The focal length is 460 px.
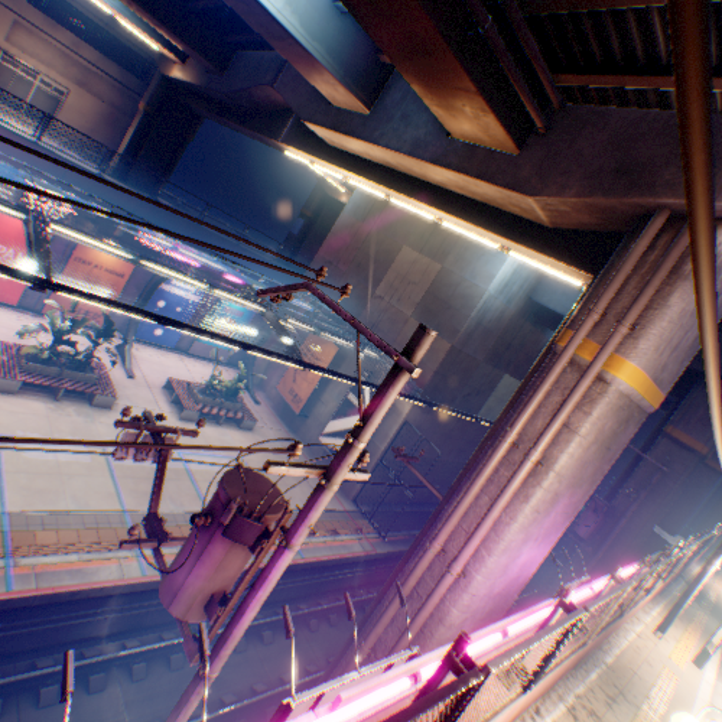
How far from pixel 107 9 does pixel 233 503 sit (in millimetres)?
26810

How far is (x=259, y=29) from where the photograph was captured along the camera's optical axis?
11666 mm

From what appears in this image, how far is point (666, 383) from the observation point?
9.27m

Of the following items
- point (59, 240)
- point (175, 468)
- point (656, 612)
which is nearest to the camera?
point (656, 612)

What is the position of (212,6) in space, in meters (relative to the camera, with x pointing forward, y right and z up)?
(16.76, -5.60, 13.52)

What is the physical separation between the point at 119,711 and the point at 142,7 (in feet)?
74.4

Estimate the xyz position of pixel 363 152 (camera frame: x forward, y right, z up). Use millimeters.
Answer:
(14014, 94, 6580)

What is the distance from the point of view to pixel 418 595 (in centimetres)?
939

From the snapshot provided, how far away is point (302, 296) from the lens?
978 inches

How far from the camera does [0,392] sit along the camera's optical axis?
16030mm

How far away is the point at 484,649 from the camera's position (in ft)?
23.6

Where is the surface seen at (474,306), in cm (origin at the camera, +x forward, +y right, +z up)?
(2103, 528, 257)

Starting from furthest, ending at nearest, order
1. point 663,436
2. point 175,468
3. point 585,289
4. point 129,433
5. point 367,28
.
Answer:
point 663,436 → point 175,468 → point 585,289 → point 367,28 → point 129,433

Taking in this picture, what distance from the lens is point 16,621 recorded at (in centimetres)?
1103

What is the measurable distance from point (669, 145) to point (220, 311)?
23.7 metres

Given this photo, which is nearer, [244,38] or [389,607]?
[389,607]

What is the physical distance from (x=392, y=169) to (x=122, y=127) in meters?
33.4

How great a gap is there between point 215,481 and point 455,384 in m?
12.0

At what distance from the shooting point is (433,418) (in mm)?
23839

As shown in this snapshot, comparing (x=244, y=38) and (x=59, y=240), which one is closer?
(x=244, y=38)

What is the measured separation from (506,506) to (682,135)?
886 cm

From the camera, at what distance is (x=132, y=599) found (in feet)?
42.7

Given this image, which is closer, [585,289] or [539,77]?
[539,77]
